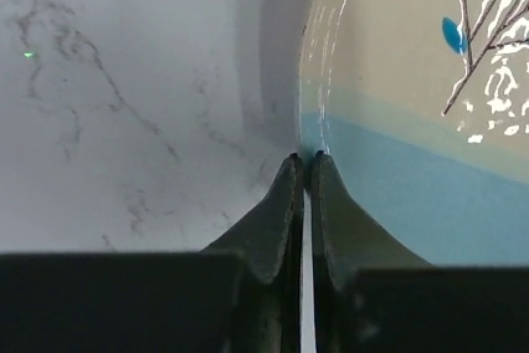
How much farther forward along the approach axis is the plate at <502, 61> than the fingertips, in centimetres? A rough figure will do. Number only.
3

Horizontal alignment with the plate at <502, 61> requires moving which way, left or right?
right

